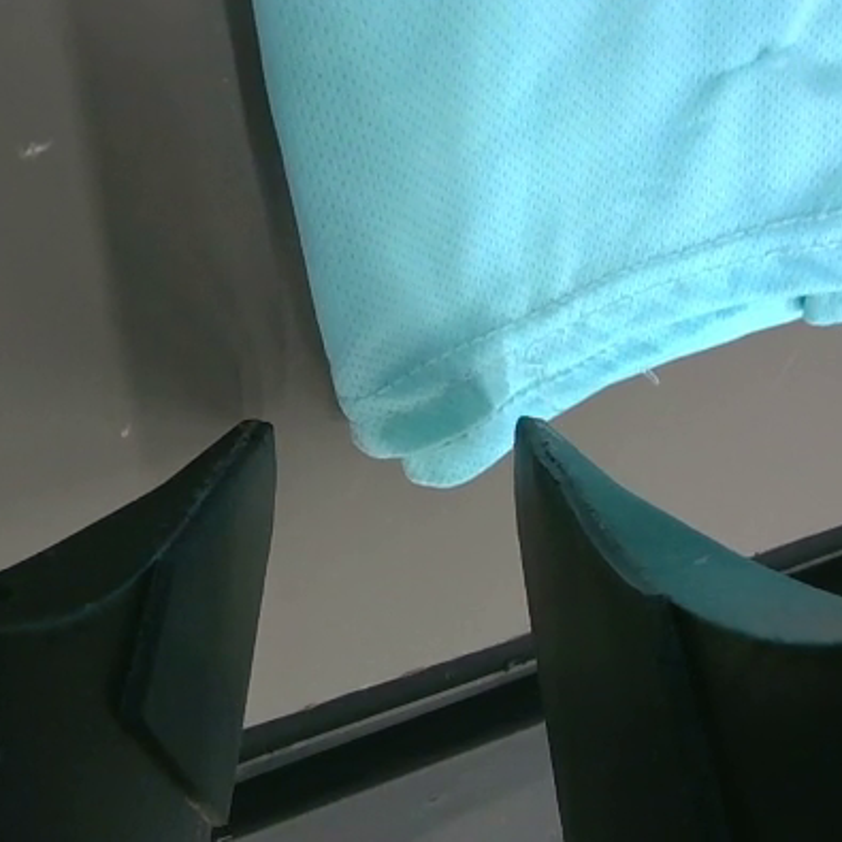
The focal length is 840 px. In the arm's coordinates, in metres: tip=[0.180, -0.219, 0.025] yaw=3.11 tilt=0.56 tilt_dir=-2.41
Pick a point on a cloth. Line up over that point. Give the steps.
Cloth: pixel (634, 94)
Going straight down, the gripper lands at: (369, 410)
Gap right in the image ~ 0.050 m
Gap up in the image ~ 0.055 m
Image right, in the arm's axes = (cos(yaw), sin(yaw)) = (cos(3.11), sin(3.11)) = (-1.000, 0.032)
Image up, in the arm's axes = (-sin(yaw), cos(yaw)) = (-0.032, -1.000)
Move = gap right * image right + gap up * image up = 0.050 * (-1.000, 0.032) + 0.055 * (-0.032, -1.000) = (-0.052, -0.053) m
Target = tip + move = (0.180, -0.219) + (-0.052, -0.053) = (0.128, -0.272) m
Distance to move = sqrt((-0.052)**2 + (-0.053)**2) = 0.074 m
Lined up before the move (within 0.02 m)? 0.074 >= 0.02, so no
